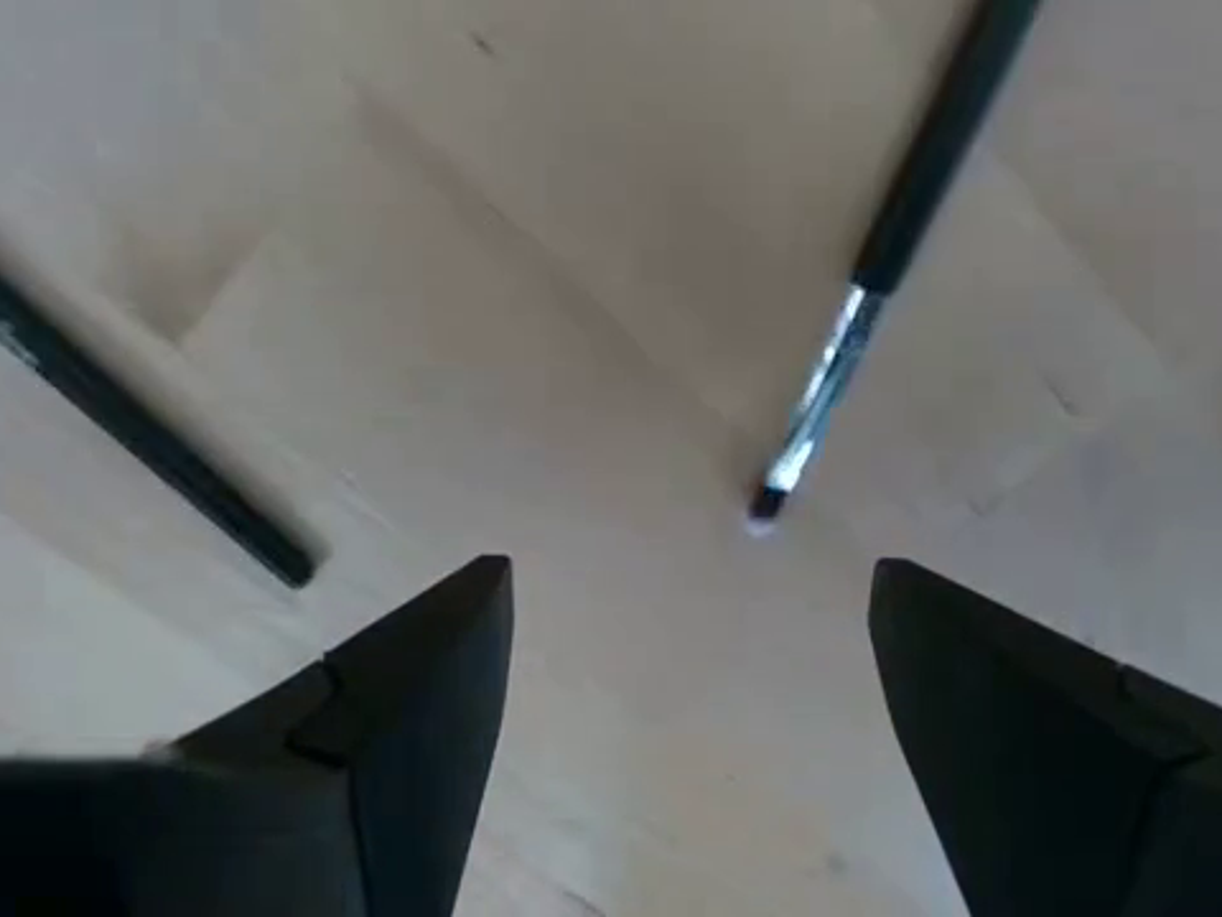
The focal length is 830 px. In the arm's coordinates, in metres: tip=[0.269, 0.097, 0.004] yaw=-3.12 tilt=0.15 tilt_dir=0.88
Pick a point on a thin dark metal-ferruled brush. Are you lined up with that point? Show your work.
Thin dark metal-ferruled brush: at (882, 255)
Going straight down, the gripper lands at: (704, 519)
Error right in the image ≈ 0.020 m
Error up in the image ≈ 0.042 m
Image right, in the arm's axes = (cos(yaw), sin(yaw)) = (cos(-3.12), sin(-3.12)) = (-1.000, -0.022)
Image up, in the arm's axes = (-sin(yaw), cos(yaw)) = (0.022, -1.000)
Move = error right × image right + error up × image up = 0.020 × (-1.000, -0.022) + 0.042 × (0.022, -1.000) = (-0.019, -0.042) m
Goal = tip + move = (0.269, 0.097) + (-0.019, -0.042) = (0.250, 0.055) m
Length of the move = √((-0.019)² + (-0.042)²) = 0.046 m
Lined up (within 0.02 m)? 0.046 ≥ 0.02, so no
